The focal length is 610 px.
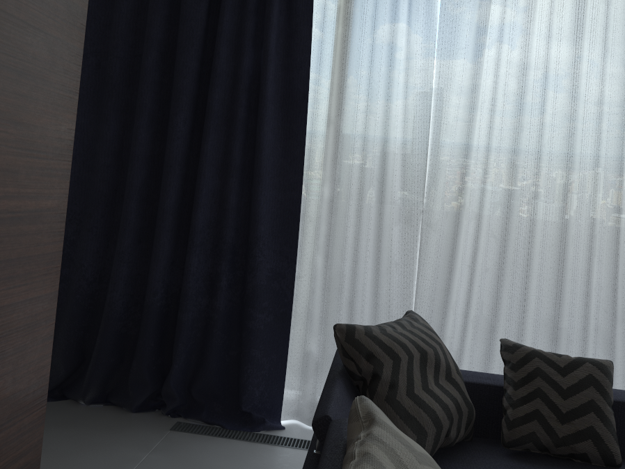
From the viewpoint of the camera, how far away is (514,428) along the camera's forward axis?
2198 mm

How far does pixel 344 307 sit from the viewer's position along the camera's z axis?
3112 mm

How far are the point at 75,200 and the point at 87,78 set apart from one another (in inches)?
25.0

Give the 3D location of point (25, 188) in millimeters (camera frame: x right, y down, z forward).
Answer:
(-791, -126, 1692)

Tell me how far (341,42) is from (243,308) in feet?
4.65

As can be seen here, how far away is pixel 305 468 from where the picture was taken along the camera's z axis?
1674 mm

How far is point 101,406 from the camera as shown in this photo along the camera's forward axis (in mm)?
3175

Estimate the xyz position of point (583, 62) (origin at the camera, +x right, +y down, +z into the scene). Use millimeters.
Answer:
(1313, -828, 2909)

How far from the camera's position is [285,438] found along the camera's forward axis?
3006 millimetres

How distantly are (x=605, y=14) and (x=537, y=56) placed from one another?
356mm

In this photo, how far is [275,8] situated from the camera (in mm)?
2963

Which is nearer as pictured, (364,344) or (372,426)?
(372,426)

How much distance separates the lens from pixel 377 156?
305 centimetres

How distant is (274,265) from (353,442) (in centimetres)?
180

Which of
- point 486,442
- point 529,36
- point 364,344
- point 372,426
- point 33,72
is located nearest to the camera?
point 372,426

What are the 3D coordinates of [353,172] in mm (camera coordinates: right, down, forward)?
(206, -311, 3091)

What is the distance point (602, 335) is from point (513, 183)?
0.83m

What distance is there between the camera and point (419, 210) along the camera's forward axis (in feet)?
9.92

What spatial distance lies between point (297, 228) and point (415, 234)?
582 millimetres

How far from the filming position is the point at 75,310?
316cm

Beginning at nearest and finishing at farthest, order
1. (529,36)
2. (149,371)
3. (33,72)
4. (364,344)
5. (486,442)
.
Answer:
(33,72)
(364,344)
(486,442)
(529,36)
(149,371)

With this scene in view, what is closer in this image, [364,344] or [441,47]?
[364,344]

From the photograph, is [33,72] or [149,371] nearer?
[33,72]
